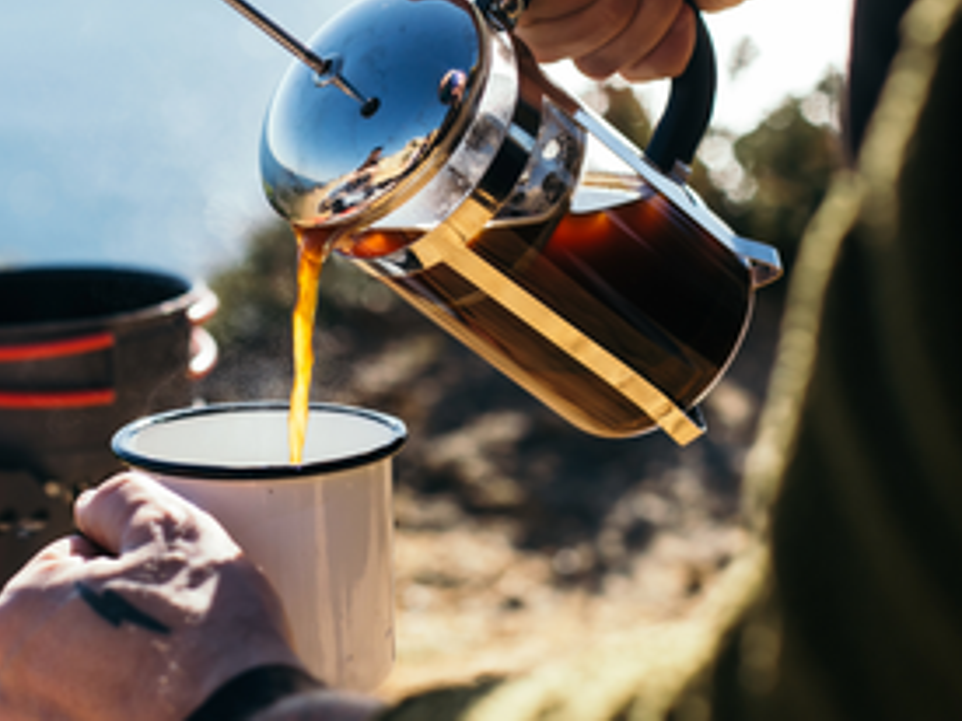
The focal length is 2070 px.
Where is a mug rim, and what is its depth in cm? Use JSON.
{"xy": [257, 470], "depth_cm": 55.1}
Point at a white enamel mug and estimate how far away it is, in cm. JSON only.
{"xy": [295, 516], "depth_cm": 55.5}
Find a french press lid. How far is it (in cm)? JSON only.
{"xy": [393, 113], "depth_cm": 58.8}
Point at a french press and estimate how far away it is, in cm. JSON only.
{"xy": [498, 190], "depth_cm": 59.9}
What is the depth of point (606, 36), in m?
0.752
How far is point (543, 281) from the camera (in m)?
0.615
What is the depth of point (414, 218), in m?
0.599
